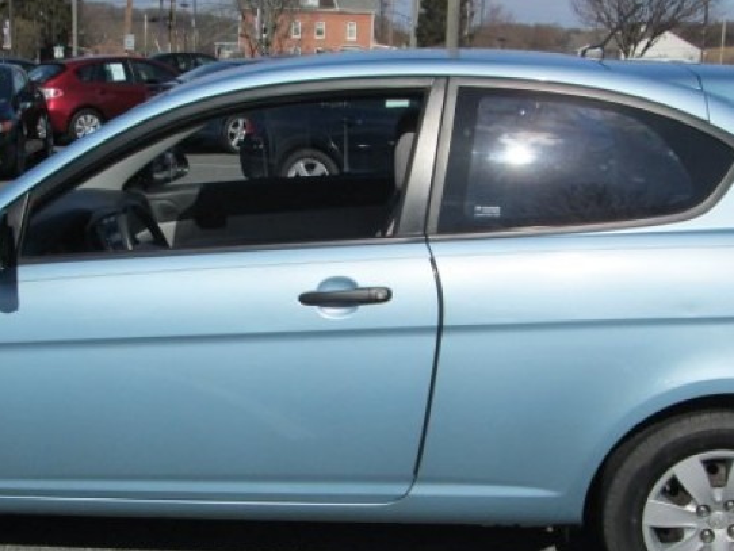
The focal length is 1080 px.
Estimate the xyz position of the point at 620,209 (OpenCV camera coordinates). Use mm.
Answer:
(754, -194, 3304)

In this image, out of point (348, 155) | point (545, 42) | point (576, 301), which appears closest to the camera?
point (576, 301)

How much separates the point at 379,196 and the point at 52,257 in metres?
1.46

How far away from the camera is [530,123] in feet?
11.1

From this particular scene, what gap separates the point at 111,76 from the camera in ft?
66.7

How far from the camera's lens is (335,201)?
4.44m

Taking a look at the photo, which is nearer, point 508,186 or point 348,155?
point 508,186

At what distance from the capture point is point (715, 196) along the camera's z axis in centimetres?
330

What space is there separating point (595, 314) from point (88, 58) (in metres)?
18.2

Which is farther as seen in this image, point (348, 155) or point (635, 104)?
point (348, 155)

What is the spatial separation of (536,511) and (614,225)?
90 cm

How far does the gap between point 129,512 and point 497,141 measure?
165cm

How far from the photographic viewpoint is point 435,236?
3232mm

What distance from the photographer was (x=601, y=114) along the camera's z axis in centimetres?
338

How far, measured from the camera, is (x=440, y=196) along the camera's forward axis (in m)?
3.28

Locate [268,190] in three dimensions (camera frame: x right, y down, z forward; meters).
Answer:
(-0.41, -0.35, 4.48)

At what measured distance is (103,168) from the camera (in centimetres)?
340

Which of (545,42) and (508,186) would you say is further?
(545,42)

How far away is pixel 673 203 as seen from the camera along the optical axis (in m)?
3.31

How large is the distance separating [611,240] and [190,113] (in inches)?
52.8

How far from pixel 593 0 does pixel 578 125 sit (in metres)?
46.1

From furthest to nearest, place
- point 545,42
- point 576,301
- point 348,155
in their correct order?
1. point 545,42
2. point 348,155
3. point 576,301

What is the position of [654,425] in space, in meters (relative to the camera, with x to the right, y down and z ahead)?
(0.86, 0.45, 3.26)
